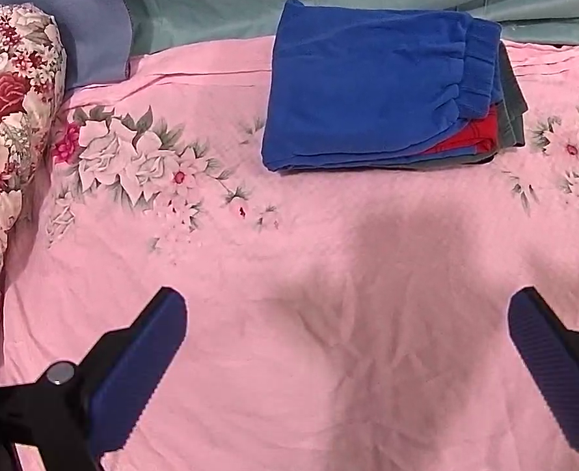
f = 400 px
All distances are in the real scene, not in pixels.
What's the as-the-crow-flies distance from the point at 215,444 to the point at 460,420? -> around 19.2 cm
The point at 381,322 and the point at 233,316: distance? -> around 12.5 cm
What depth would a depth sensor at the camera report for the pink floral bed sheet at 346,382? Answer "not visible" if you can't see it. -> around 30.3 cm
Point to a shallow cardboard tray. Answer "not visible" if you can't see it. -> not visible
